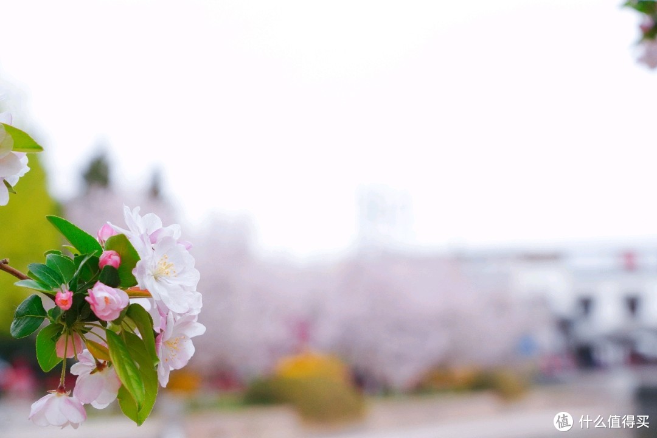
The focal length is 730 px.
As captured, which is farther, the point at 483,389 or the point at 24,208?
the point at 483,389

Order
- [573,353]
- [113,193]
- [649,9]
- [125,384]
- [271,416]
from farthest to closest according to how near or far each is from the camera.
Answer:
[573,353] → [113,193] → [271,416] → [649,9] → [125,384]

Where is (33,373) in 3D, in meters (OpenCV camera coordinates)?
(-5.57, 2.91, 13.71)

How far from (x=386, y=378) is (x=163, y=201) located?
6416 mm

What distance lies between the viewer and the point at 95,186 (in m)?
16.8

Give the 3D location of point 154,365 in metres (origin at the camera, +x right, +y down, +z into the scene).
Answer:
(-0.19, 0.16, 0.78)

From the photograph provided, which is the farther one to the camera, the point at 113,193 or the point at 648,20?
the point at 113,193

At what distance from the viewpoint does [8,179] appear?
33.4 inches

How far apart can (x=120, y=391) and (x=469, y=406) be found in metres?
15.2

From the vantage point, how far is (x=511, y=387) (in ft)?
56.8

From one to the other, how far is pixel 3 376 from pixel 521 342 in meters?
16.8

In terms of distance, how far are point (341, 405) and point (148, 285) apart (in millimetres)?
12002

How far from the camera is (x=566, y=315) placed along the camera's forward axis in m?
35.2

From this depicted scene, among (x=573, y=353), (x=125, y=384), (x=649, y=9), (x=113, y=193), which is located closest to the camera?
(x=125, y=384)

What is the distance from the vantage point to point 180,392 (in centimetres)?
1270

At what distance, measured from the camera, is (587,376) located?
25.9m

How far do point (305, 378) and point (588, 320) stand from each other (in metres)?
28.2

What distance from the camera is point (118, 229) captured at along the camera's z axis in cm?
80

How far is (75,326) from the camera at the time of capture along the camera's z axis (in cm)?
80

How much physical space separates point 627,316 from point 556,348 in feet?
20.1

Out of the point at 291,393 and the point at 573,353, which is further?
the point at 573,353

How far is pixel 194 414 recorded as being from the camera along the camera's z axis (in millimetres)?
10219

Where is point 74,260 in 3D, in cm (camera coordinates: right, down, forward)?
(-28, 5, 80)
